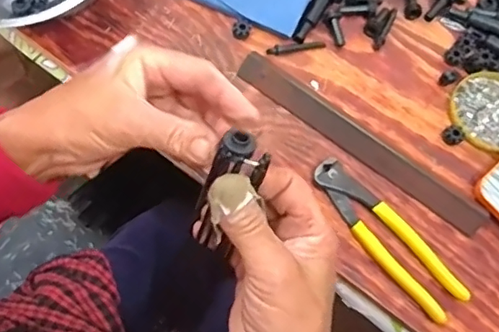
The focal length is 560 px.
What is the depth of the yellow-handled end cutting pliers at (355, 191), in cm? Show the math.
Opposite edges: (324, 160), (463, 301)
True size parallel to the image plane ≈ 17.7 cm
Apparent size = √((463 − 324)² + (301 − 160)²) = 198 px
Distance = focal length × true size / apparent size = 560 × 17.7 / 198 = 50.1 cm
